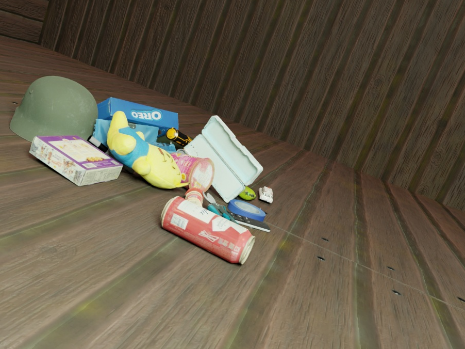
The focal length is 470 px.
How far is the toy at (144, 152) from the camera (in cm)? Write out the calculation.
Edge pixels: (112, 116), (188, 185)
Real size ≈ 24.0 cm
Size in the image = √((188 − 112)² + (185 − 116)²) = 103 px
Distance = focal length × real size / size in the image = 470 × 24.0 / 103 = 109.5 cm
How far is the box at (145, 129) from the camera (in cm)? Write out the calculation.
Edge pixels: (92, 134), (174, 145)
Real size ≈ 21.8 cm
Size in the image = √((174 − 92)² + (145 − 134)²) = 83 px
Distance = focal length × real size / size in the image = 470 × 21.8 / 83 = 123.4 cm
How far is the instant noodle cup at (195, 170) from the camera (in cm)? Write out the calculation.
Edge pixels: (176, 163), (213, 163)
Real size ≈ 9.6 cm
Size in the image = 213 − 176 = 37 px
Distance = focal length × real size / size in the image = 470 × 9.6 / 37 = 121.9 cm
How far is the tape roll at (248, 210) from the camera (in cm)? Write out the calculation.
Edge pixels: (228, 204), (265, 215)
Real size ≈ 9.8 cm
Size in the image = √((265 − 228)² + (215 − 204)²) = 39 px
Distance = focal length × real size / size in the image = 470 × 9.8 / 39 = 118.1 cm
